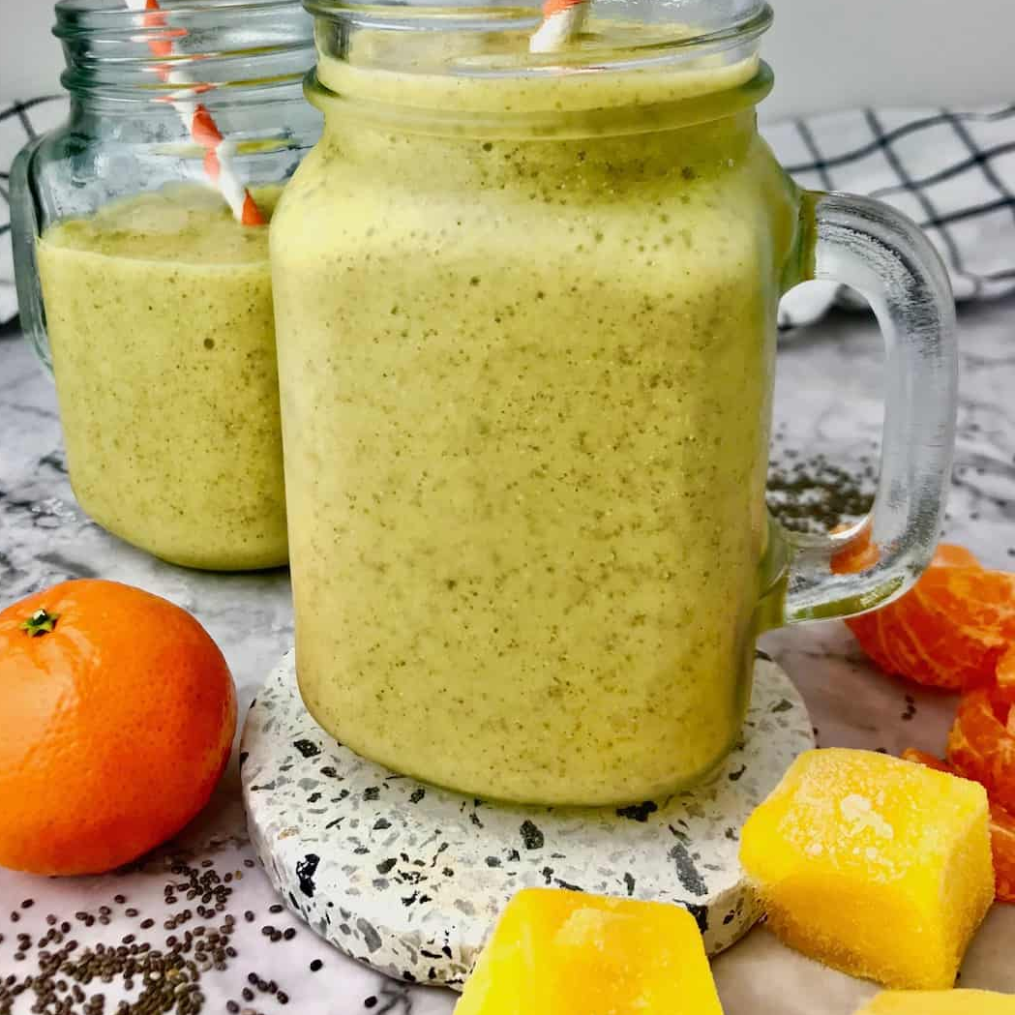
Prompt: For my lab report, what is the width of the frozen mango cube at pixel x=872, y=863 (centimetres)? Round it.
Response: 3 cm

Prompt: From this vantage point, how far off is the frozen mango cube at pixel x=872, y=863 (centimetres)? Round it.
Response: 31 cm

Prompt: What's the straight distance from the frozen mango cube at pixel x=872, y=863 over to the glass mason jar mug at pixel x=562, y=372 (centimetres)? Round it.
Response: 9 cm

